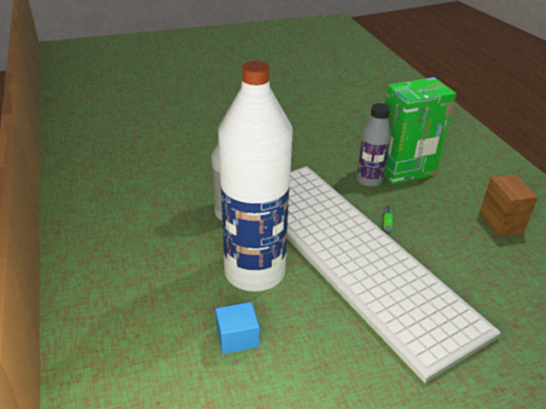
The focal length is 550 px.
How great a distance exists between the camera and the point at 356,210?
2.918 feet

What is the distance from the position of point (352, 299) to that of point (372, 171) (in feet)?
0.93

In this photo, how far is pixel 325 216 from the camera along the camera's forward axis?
87.1 centimetres

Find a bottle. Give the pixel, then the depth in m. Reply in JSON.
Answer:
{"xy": [374, 146], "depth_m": 0.918}

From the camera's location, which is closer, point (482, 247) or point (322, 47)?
point (482, 247)

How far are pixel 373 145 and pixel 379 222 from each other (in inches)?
5.15

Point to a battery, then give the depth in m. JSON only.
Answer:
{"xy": [388, 218], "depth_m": 0.875}

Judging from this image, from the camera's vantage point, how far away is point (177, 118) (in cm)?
113.8

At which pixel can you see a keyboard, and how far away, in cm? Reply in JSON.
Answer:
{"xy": [383, 280], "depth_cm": 76.4}

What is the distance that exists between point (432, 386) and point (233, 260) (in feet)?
0.96

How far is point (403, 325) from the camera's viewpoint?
2.309 ft

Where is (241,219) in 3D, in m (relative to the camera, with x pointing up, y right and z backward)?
(-0.019, -0.040, -0.690)

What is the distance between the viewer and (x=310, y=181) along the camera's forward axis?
94.8 centimetres

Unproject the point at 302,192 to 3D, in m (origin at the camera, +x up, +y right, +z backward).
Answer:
(0.021, 0.049, -0.923)

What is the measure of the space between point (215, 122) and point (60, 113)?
323mm

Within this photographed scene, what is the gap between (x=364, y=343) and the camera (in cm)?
69.9

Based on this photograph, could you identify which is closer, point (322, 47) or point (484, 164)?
point (484, 164)

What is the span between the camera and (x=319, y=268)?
0.79m

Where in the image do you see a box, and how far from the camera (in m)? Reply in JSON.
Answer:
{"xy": [416, 128], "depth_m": 0.914}

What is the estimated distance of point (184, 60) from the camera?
1365 mm

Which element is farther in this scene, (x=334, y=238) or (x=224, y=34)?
(x=224, y=34)
